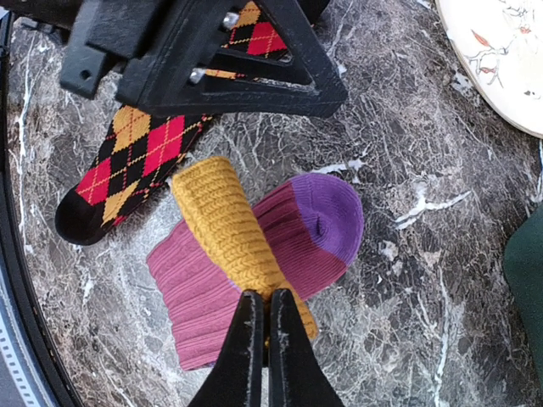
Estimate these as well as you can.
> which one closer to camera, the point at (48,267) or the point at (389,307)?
the point at (389,307)
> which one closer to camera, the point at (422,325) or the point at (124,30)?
the point at (124,30)
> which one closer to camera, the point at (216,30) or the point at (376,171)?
the point at (216,30)
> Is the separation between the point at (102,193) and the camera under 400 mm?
yes
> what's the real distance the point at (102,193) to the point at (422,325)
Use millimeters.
~279 mm
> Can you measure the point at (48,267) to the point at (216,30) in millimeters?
~276 mm
